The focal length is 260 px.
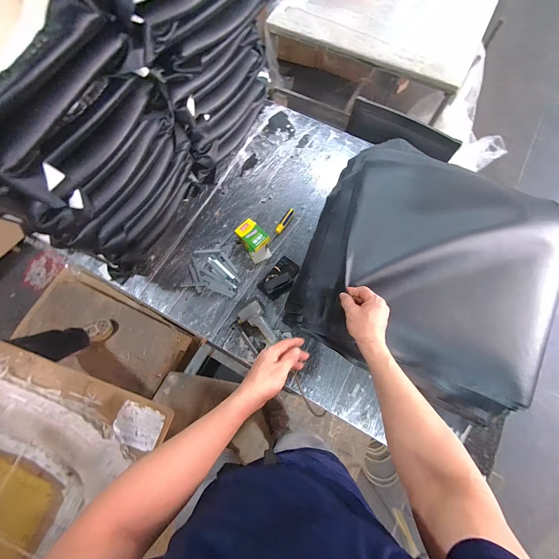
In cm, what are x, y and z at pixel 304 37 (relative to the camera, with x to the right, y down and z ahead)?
(14.7, -142.0, 154.3)

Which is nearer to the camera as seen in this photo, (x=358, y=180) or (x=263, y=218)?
(x=358, y=180)

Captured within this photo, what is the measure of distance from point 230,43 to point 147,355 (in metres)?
1.43

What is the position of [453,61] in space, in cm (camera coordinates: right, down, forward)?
(96.9, -121.4, 146.8)

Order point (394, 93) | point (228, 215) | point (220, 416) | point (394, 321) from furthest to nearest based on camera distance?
point (394, 93) → point (228, 215) → point (394, 321) → point (220, 416)

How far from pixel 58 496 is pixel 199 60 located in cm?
111.1

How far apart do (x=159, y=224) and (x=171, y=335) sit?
70.6 centimetres

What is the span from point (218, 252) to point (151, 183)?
1.040ft

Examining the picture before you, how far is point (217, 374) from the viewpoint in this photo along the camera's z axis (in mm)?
1599

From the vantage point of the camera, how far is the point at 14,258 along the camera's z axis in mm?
1816

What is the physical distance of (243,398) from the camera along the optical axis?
0.43 metres

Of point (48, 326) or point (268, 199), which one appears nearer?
point (268, 199)

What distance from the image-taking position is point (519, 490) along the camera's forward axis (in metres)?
1.40

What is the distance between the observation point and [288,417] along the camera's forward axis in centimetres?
125.8

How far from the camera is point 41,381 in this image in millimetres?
591

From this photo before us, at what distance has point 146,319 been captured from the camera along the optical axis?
1496 millimetres

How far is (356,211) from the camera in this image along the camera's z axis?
0.74 metres

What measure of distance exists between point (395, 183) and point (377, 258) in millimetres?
265

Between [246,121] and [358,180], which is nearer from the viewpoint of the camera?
[358,180]

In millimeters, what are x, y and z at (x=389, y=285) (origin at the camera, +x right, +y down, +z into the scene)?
(262, 15, 628)

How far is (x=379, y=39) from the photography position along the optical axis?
1.59m

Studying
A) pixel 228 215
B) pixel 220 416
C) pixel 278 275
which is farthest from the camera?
pixel 228 215

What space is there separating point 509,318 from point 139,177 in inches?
42.12
